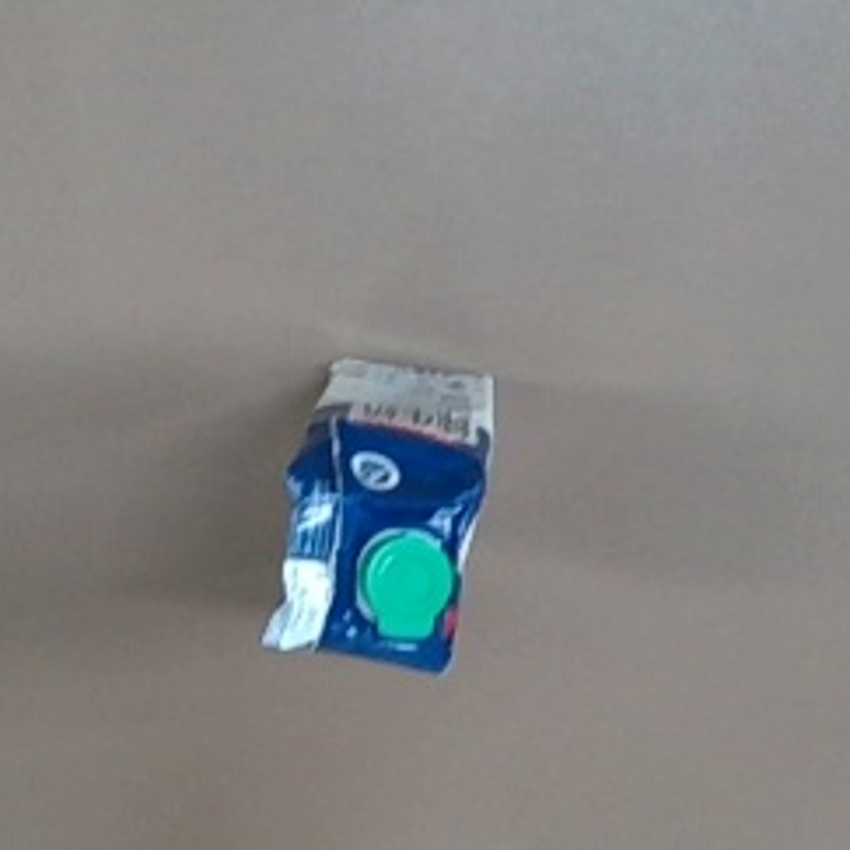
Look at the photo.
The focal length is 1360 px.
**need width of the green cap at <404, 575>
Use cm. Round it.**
3cm

